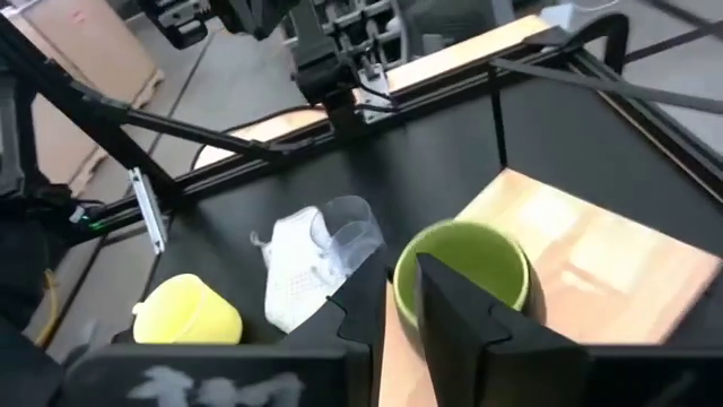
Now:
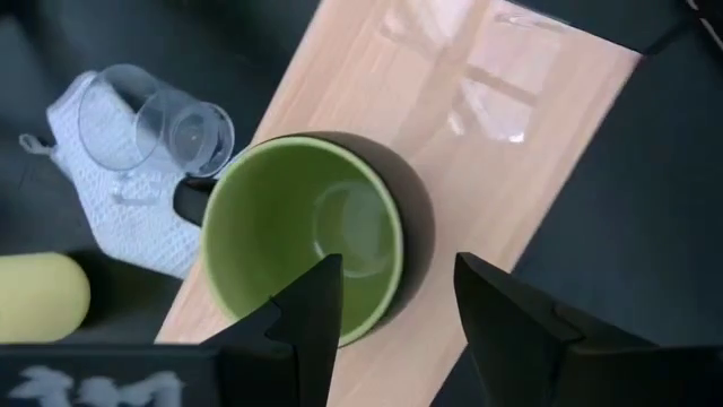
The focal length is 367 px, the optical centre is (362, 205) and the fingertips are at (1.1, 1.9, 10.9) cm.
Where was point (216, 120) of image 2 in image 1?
[383, 249]
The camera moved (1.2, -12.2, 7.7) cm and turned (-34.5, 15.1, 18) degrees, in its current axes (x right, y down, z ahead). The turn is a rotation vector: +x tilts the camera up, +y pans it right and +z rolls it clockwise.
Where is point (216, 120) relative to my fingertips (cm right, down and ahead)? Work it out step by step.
Match in image 1: (383, 249)
Lens distortion: small
Corrected for the turn = (383, 249) rotated by (34.5, -15.1, -18) degrees = (255, 21)
Parallax in y = 21 - 120 = -99 px
Pixels from centre = 21 - 205 = -184 px
Depth = (focal length * move down - pixels from centre * move ahead) / parallax = (367 * (-12.2) - (-184) * 7.7) / (-99) = (-4477.4 - (-1416.8)) / (-99) = -3060.6 / (-99) = 30.9 cm
Right of the camera = (x - centre x) * depth / focal length = (216 - 362) * 30.9 / 367 = -12.3 cm
Down from the camera = (y - centre y) * depth / focal length = (120 - 205) * 30.9 / 367 = -7.2 cm
Offset = (right, down, depth) - fingertips = (-12.3, -7.2, 30.9) - (1.1, 1.9, 10.9) = (-13.4, -9.1, 20.0) cm
Between the fingers? no
